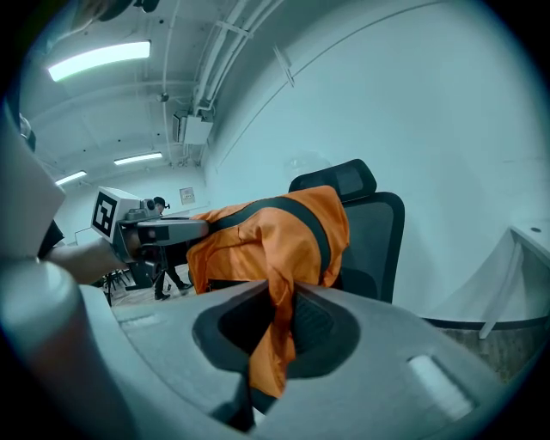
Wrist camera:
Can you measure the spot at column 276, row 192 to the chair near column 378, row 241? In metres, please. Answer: 1.18 meters
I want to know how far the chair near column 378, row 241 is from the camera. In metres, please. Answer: 0.42 meters
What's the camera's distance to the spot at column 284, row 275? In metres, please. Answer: 0.09 meters
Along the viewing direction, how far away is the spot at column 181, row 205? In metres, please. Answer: 3.93 meters
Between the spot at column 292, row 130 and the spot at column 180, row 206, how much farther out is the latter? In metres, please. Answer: 2.84 meters
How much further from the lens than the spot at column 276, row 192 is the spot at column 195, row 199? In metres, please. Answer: 2.78 meters
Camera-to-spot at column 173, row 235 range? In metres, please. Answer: 0.14 meters
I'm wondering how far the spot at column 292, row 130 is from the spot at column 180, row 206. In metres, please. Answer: 4.52 meters
